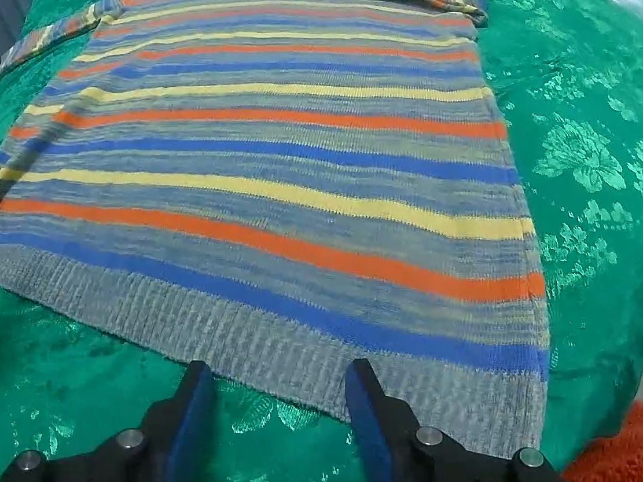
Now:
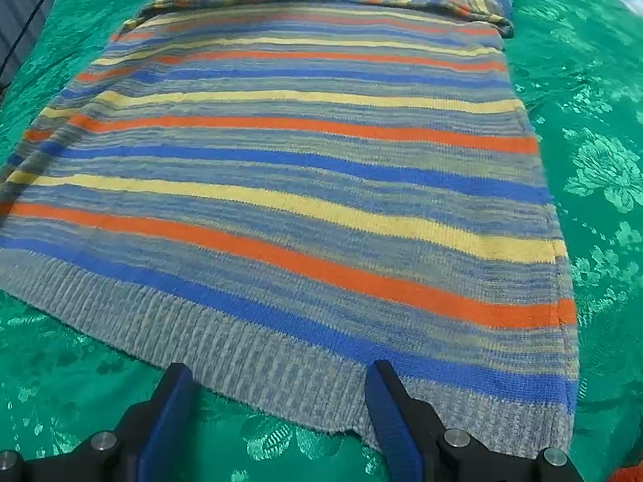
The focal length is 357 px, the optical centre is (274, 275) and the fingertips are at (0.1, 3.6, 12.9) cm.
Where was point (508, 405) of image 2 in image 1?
[482, 374]
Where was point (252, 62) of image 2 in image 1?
[231, 56]
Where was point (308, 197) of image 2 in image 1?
[285, 183]
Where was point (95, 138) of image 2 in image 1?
[79, 133]
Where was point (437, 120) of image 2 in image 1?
[409, 108]
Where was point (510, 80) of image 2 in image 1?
[482, 69]
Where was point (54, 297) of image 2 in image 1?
[46, 287]
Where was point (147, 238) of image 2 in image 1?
[133, 227]
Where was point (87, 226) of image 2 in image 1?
[75, 218]
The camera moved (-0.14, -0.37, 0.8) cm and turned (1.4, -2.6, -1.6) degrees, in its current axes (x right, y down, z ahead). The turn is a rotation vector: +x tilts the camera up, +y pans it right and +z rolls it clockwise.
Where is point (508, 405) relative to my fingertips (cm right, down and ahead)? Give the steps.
Same point in image 1: (482, 374)
Lens distortion: too large to triangulate
Depth by eye ≈ 8.8 cm
Right of the camera ≈ 7.3 cm
Down from the camera ≈ 4.1 cm
Offset = (right, down, depth) - fingertips = (7.3, 4.1, 8.8) - (0.1, 3.6, 12.9) = (7.2, 0.5, -4.1) cm
Would the fingertips close on that exact spot? no
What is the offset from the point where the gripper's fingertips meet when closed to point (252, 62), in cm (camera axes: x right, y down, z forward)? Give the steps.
Same point in image 1: (231, 56)
Lens distortion: too large to triangulate
Depth by eye ≈ 21.6 cm
Right of the camera ≈ -1.5 cm
Down from the camera ≈ -14.9 cm
Offset = (right, down, depth) - fingertips = (-1.5, -14.9, 21.6) - (0.1, 3.6, 12.9) = (-1.6, -18.5, 8.7) cm
Would the fingertips close on that exact spot? no
